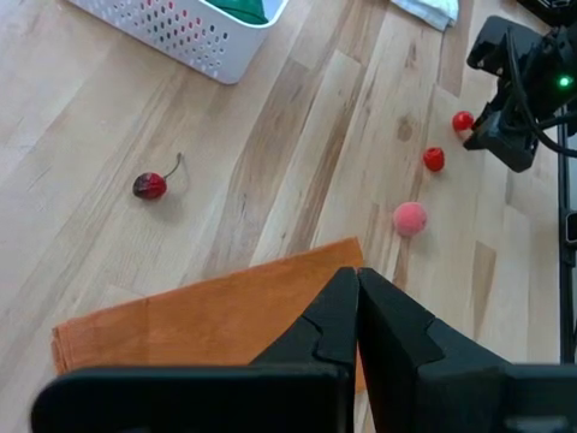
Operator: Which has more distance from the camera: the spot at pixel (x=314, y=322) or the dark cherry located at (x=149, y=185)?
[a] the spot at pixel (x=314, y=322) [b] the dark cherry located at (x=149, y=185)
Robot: b
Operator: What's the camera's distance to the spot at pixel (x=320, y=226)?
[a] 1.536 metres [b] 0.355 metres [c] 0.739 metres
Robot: b
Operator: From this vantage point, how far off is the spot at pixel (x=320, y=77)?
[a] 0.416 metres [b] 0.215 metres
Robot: a
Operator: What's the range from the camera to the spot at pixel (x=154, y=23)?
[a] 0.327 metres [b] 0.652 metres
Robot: a
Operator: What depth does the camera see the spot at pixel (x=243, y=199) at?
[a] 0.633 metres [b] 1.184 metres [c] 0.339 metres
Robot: c
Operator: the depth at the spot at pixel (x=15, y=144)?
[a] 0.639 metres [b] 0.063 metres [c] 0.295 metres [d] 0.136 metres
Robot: c
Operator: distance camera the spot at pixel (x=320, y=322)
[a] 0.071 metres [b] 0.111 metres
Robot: a
